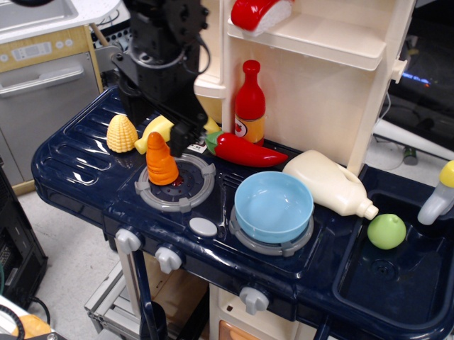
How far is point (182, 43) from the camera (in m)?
0.298
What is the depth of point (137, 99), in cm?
38.3
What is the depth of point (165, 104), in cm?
34.3
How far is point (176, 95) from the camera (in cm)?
34.9
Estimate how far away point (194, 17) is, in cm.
29.1
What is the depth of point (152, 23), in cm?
27.9
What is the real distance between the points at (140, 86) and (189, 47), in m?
0.055
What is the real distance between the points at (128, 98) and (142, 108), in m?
0.028
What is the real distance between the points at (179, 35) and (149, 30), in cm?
2.0
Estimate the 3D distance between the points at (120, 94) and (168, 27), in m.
0.107
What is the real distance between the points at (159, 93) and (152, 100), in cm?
1.4
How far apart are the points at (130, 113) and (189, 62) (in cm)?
8.6
